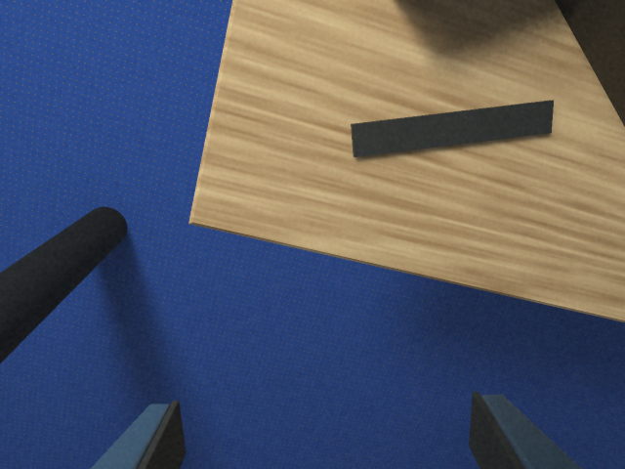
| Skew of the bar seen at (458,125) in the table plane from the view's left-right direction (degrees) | 6 degrees |
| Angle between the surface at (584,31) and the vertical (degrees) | 0 degrees |
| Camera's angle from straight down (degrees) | 19 degrees |
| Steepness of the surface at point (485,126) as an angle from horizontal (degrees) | 0 degrees |
